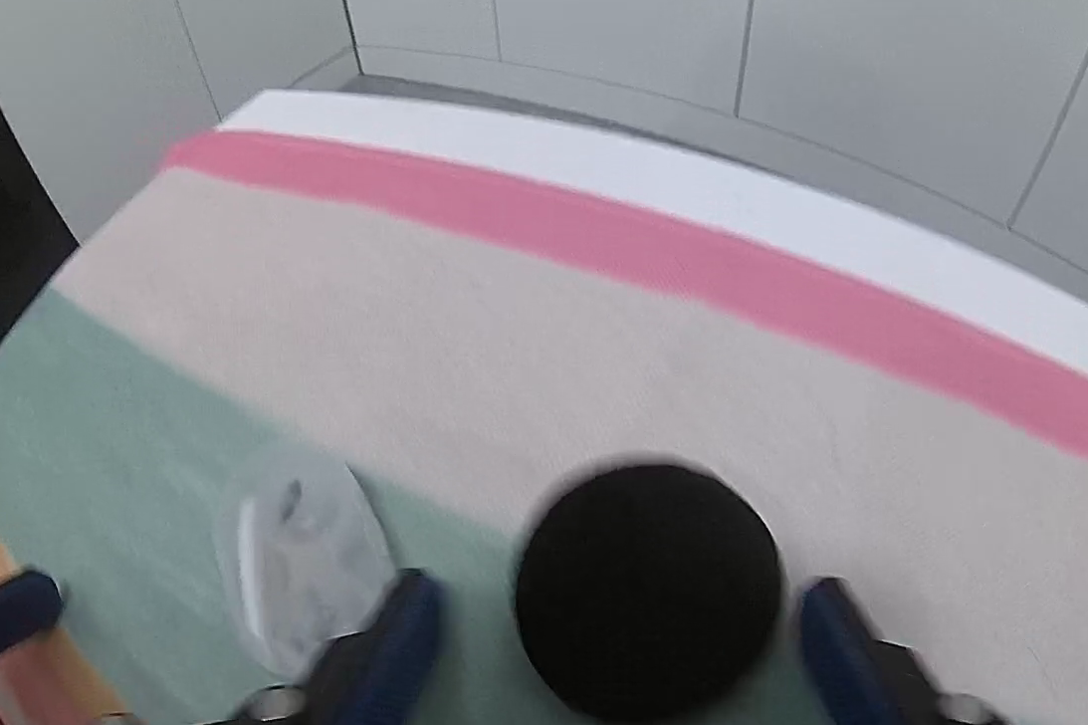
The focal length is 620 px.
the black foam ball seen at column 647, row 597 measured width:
2 inches
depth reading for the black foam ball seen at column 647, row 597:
4 inches
